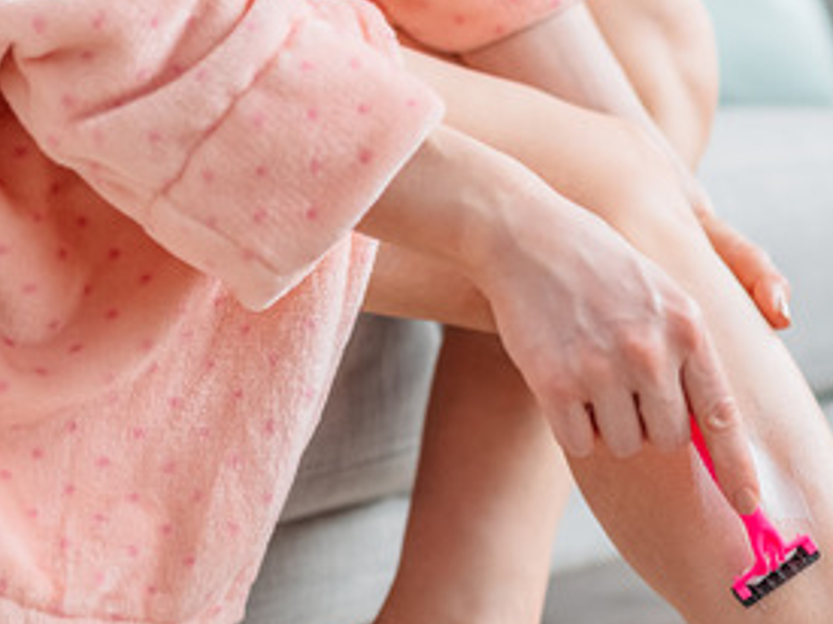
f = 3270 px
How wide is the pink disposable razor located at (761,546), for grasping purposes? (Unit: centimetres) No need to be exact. Looks like 4 centimetres.
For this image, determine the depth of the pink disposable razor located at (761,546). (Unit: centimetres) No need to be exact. It's about 159 centimetres away.
